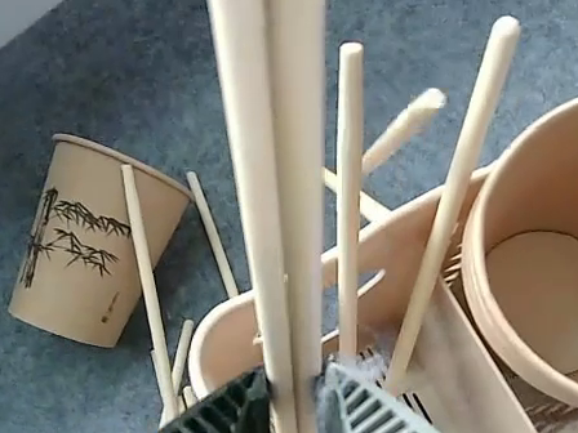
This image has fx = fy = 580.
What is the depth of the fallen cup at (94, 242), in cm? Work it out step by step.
Actual size ≈ 9.0 cm
Opposite edges: (60, 336), (126, 156)
Apparent size = sqrt((126 - 60)^2 + (336 - 156)^2) = 192 px
Distance from the camera = focal length * actual size / apparent size = 580 * 9.0 / 192 = 27.2 cm
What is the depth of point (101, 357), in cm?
31.8
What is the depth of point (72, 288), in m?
0.27
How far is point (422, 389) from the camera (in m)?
0.28
